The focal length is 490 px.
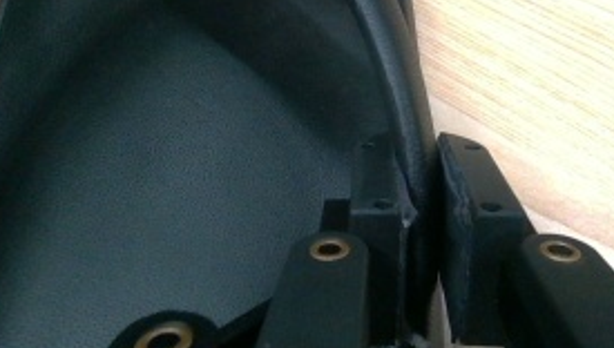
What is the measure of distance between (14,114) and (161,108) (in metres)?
0.041

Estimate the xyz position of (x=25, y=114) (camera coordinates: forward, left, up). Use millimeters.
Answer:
(147, 79, 17)

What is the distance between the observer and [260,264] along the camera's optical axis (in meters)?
0.112

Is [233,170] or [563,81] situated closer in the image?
[233,170]

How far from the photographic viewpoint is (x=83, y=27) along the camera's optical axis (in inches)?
6.58

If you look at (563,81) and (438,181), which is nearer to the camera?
(438,181)

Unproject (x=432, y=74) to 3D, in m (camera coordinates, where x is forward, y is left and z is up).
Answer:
(0.156, -0.042, 0.033)

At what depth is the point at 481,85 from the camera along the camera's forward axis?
0.504 ft

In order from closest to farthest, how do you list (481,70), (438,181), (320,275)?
(320,275), (438,181), (481,70)

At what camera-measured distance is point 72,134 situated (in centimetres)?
14.1

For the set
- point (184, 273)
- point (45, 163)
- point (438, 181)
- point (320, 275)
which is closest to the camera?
point (320, 275)

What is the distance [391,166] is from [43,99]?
11.2 centimetres

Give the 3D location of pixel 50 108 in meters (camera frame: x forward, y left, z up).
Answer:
(0.148, 0.073, 0.019)

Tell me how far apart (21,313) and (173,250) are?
3.1 centimetres

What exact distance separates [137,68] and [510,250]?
4.97 inches

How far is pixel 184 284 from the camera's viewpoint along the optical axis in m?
0.111

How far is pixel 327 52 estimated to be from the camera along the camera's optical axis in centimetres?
14.8

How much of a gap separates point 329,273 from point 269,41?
0.342ft

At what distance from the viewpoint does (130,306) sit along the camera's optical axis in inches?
4.24

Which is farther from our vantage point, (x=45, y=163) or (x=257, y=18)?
(x=257, y=18)

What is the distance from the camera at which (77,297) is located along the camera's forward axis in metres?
0.109

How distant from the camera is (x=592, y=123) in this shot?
14.5 cm
